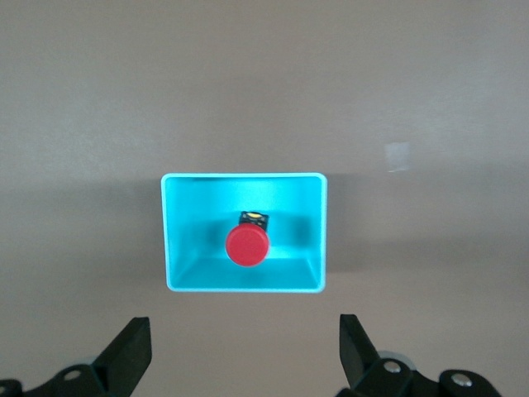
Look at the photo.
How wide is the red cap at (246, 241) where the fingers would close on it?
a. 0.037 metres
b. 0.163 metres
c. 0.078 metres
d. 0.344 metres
a
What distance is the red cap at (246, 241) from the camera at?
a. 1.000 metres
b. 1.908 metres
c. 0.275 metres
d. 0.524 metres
c
